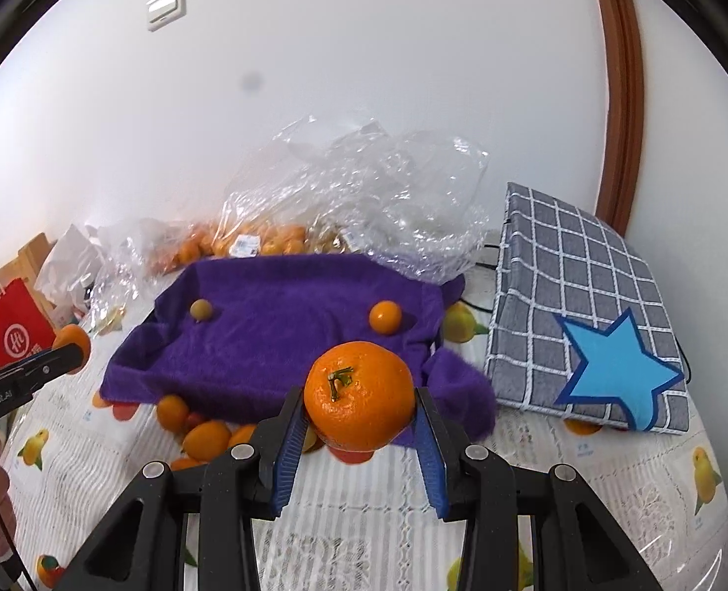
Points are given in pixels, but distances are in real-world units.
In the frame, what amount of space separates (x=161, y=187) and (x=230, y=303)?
1.230 feet

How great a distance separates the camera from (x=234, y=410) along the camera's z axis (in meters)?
0.215

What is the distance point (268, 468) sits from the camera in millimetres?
68

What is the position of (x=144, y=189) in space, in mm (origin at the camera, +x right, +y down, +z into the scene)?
(-468, -239, 501)

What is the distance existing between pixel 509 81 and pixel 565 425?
491mm

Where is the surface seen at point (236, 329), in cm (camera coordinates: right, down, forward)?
(-14.2, 3.6, 31.5)

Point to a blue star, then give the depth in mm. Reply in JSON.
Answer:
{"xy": [584, 331], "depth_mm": 250}

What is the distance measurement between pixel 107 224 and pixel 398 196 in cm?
71.4

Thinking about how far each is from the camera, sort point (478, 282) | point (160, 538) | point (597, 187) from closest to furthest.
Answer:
point (160, 538), point (478, 282), point (597, 187)

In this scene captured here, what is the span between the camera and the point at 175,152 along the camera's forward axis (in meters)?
0.459

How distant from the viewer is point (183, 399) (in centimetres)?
22.0

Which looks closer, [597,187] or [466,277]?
[466,277]

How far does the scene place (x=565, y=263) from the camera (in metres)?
0.306

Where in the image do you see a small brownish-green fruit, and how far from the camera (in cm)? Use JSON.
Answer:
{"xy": [202, 309], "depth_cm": 32.2}

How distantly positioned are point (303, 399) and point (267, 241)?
0.359 metres

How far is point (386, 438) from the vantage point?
0.099m

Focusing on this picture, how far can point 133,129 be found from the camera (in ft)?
1.377

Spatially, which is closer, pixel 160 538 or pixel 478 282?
pixel 160 538

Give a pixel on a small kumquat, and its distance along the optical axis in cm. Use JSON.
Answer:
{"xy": [384, 317], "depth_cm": 28.3}

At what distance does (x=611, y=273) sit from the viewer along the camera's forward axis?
0.935 ft
